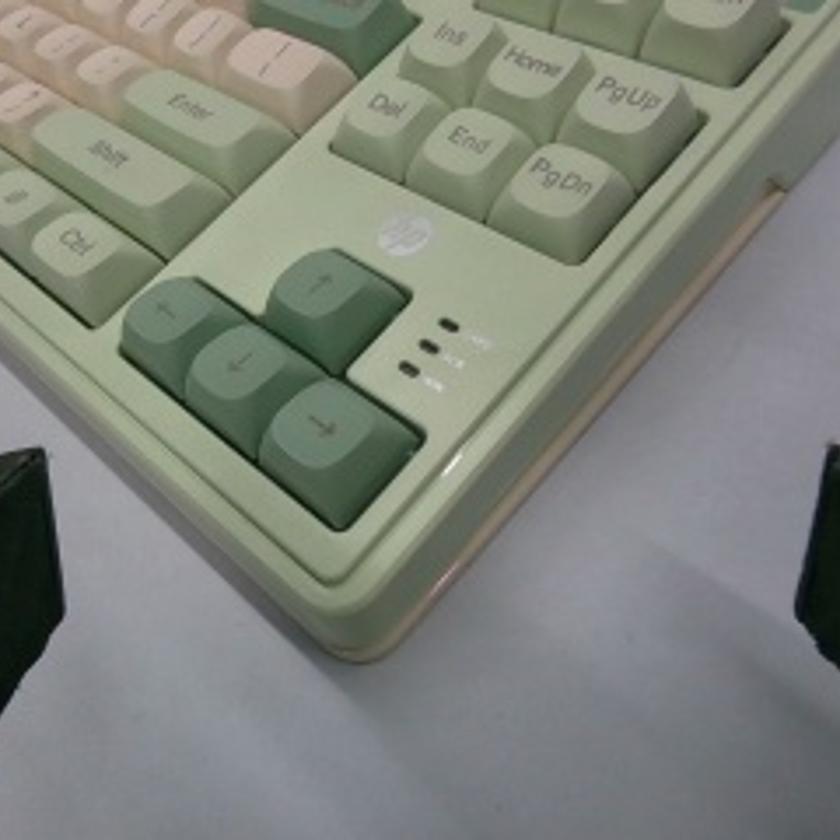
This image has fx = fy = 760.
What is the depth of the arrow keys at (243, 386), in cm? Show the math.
Physical size ≈ 1.6 cm
Opposite edges: (214, 423), (278, 344)
Apparent size = √((278 − 214)² + (423 − 344)²) = 102 px
Distance from the camera = focal length × physical size / apparent size = 760 × 1.6 / 102 = 11.9 cm
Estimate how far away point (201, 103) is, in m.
0.157
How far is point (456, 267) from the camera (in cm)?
12.7
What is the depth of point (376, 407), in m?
0.113
